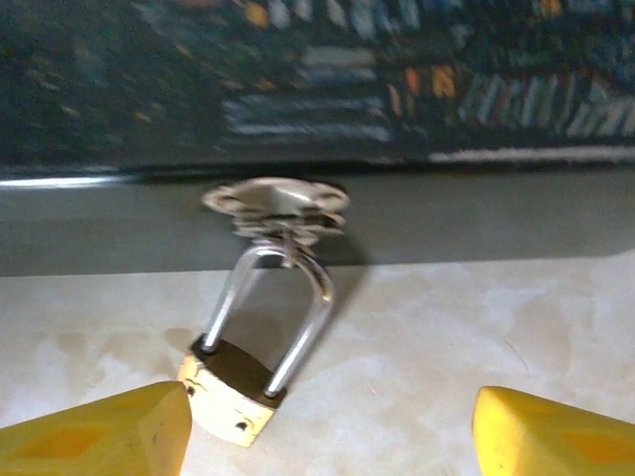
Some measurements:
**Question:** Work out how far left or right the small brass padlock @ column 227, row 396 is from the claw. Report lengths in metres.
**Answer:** 0.028 metres left

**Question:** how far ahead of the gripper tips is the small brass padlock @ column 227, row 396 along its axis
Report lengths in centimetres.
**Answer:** about 1.4 centimetres

